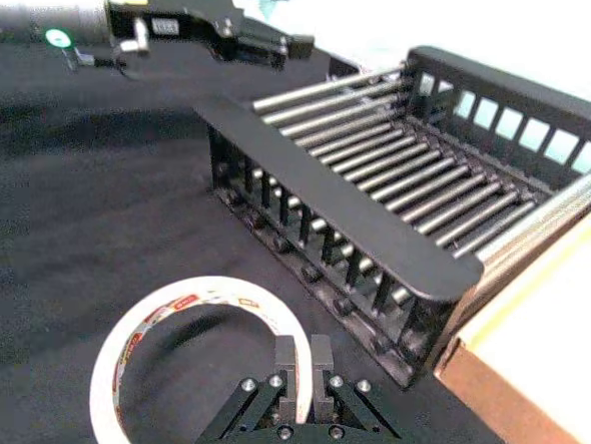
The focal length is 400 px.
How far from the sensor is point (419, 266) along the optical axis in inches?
6.42

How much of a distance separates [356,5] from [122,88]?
34.8cm

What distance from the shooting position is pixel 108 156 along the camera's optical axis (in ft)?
1.212

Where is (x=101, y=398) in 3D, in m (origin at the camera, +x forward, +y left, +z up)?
(0.155, 0.078, -0.071)

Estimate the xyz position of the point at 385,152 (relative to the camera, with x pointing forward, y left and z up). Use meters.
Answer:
(0.381, -0.086, 0.066)

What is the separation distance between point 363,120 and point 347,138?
0.078 ft

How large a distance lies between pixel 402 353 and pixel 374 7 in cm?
50.4

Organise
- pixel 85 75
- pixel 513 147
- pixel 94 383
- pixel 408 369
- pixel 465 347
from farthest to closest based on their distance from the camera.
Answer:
pixel 85 75, pixel 513 147, pixel 408 369, pixel 465 347, pixel 94 383

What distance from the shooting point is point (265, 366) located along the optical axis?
0.719ft

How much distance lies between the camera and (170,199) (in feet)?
1.068

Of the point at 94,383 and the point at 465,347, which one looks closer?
the point at 94,383

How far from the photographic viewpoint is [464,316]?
0.211 metres

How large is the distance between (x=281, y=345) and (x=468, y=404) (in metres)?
0.114

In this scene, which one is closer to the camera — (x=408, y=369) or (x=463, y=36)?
(x=408, y=369)

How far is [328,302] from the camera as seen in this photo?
0.818ft

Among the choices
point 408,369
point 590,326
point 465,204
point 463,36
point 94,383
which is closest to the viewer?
point 94,383

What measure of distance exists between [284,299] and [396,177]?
0.166 metres

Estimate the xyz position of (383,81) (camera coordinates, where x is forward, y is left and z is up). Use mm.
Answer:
(446, -98, 158)

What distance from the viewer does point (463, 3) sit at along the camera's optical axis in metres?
0.447

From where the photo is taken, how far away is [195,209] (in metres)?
0.318

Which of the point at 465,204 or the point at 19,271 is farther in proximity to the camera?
the point at 465,204

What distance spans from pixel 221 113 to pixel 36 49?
508mm

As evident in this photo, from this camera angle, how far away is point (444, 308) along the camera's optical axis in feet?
0.567
